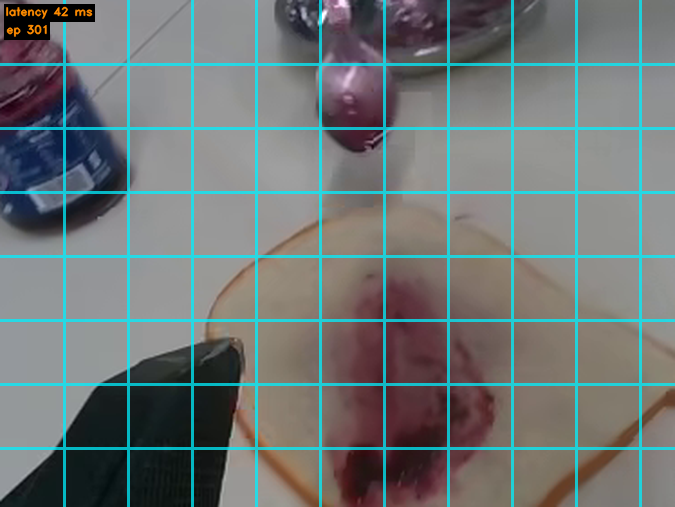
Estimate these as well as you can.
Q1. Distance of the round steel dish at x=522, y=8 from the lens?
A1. about 32.9cm

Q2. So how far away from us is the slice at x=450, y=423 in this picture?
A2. about 20.1cm

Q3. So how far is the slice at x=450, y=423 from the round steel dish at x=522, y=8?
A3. about 21.4cm

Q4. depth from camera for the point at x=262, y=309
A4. about 26.1cm

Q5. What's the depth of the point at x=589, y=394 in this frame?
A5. about 19.8cm

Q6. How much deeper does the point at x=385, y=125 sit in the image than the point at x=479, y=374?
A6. about 6.0cm

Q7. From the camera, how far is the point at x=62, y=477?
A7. about 6.6cm

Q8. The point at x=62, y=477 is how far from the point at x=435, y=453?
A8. about 14.5cm

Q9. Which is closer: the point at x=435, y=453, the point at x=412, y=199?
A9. the point at x=435, y=453

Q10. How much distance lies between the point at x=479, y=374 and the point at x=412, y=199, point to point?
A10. about 9.6cm

